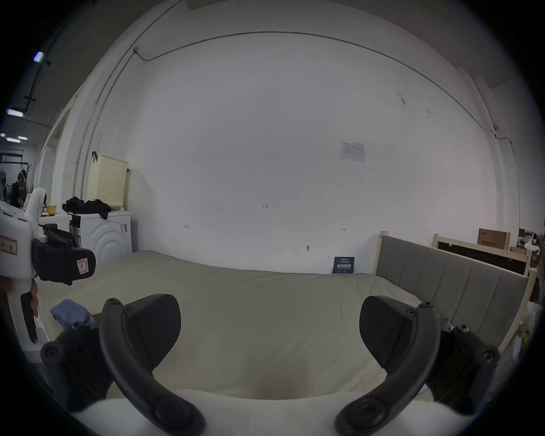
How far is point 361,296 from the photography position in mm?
731

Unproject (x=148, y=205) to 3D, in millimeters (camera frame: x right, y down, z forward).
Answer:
(-1164, -122, 1220)

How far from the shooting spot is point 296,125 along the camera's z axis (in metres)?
1.137

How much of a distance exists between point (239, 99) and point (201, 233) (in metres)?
1.196

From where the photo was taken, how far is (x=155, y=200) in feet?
3.984

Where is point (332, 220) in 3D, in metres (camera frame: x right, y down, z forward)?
(0.455, 0.020, 1.164)

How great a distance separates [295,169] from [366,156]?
630 mm

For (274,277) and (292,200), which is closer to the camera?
(274,277)

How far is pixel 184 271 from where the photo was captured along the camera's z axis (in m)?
0.929

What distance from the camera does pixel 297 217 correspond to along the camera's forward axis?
1.173 meters

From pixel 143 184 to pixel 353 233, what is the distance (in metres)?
1.940

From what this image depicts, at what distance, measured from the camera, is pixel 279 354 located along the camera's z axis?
1.267 ft

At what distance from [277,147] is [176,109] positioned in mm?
1122

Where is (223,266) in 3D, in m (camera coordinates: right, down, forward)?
(-0.389, 0.386, 1.207)

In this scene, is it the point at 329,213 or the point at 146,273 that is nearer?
the point at 146,273

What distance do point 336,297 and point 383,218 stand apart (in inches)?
32.23

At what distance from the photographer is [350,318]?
1.804 feet

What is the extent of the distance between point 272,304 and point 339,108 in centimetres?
153.1

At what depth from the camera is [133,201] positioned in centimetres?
122.6

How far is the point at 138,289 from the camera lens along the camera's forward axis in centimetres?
57.5
